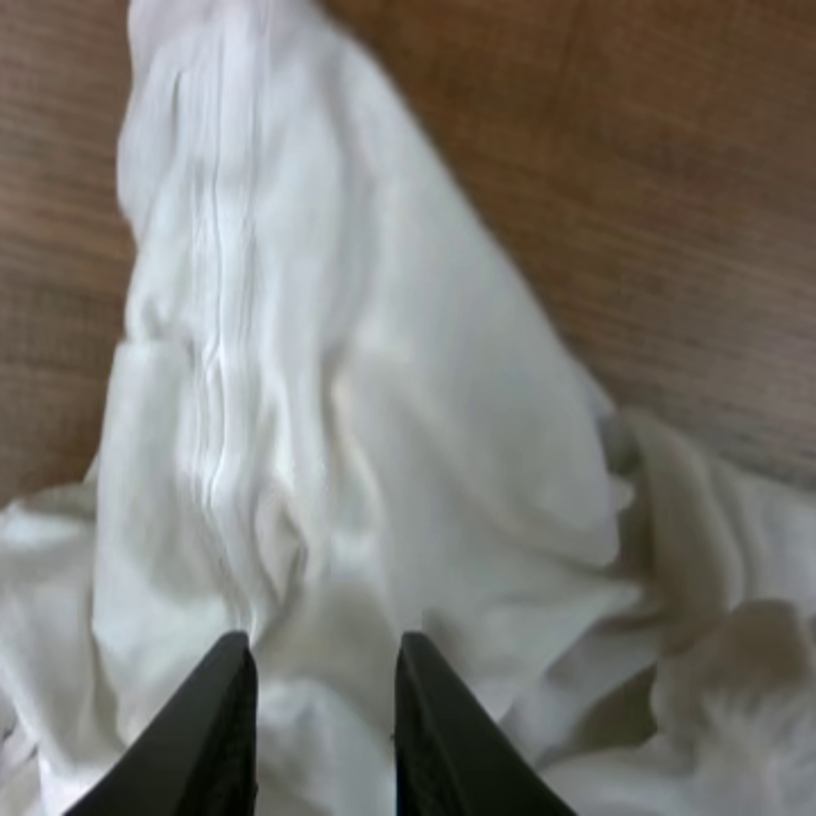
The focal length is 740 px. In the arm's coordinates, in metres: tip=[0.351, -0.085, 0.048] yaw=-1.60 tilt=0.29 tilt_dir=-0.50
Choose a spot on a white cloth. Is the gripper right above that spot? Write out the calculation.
White cloth: at (372, 477)
Going straight down, the gripper lands at: (299, 561)
Gap right in the picture ≈ 0.014 m
Gap up in the picture ≈ 0.014 m
Picture right, in the arm's axes = (cos(yaw), sin(yaw)) = (cos(-1.60), sin(-1.60)) = (-0.029, -1.000)
Picture up, in the arm's axes = (-sin(yaw), cos(yaw)) = (1.000, -0.029)
Move = gap right × picture right + gap up × picture up = 0.014 × (-0.029, -1.000) + 0.014 × (1.000, -0.029) = (0.014, -0.014) m
New position = tip + move = (0.351, -0.085) + (0.014, -0.014) = (0.365, -0.099) m
Length of the move = √(0.014² + (-0.014)²) = 0.01980 m
Lined up (within 0.02 m)? 0.01980 < 0.02, so yes
